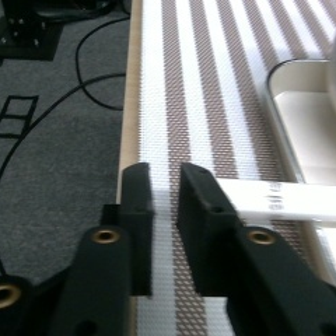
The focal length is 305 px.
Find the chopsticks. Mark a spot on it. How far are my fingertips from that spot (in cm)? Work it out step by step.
Where the fingertips would meet: at (163, 188), depth ≈ 11.4 cm
Chopsticks: at (331, 205), depth ≈ 11.6 cm
Ahead = object depth − fingertip depth = 11.6 − 11.4 = 0.2 cm
Right of the fingertips ≈ 6.5 cm
Down from the fingertips ≈ 0.7 cm
Total distance = √(ahead² + right² + down²) = √(0.2² + 6.5² + 0.7²) = 6.5 cm
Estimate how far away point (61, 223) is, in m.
0.89
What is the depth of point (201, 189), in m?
0.09
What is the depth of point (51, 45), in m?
1.37
